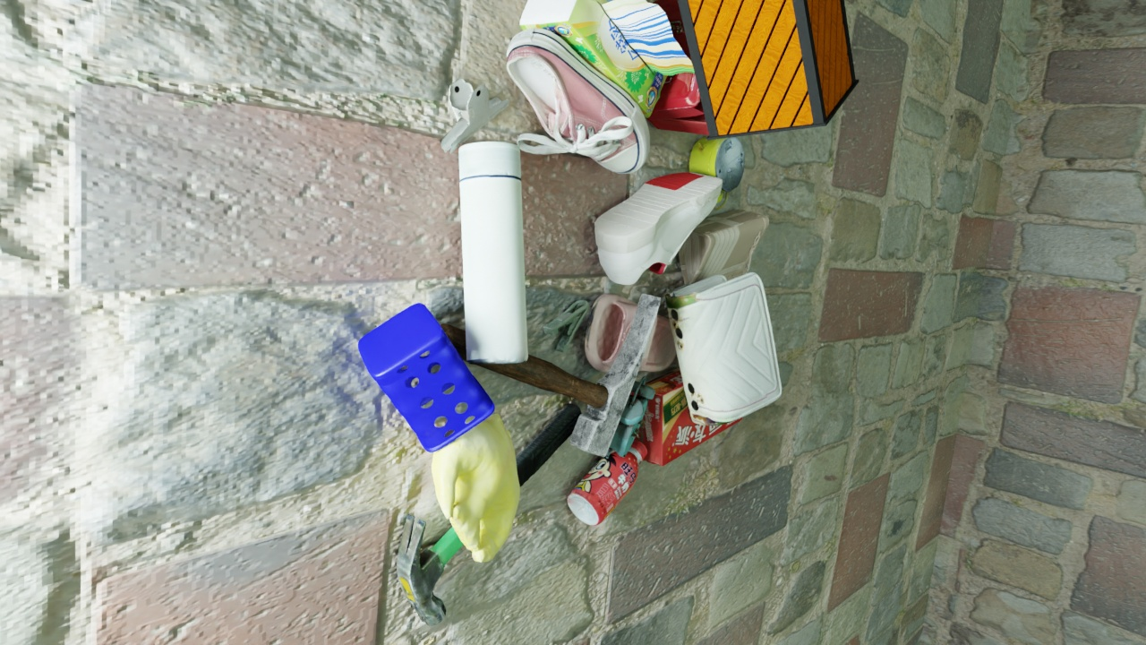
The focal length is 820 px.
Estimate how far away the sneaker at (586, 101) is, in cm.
94.3
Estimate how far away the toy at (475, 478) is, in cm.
89.8
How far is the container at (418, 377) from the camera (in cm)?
82.8
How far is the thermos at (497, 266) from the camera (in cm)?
86.6
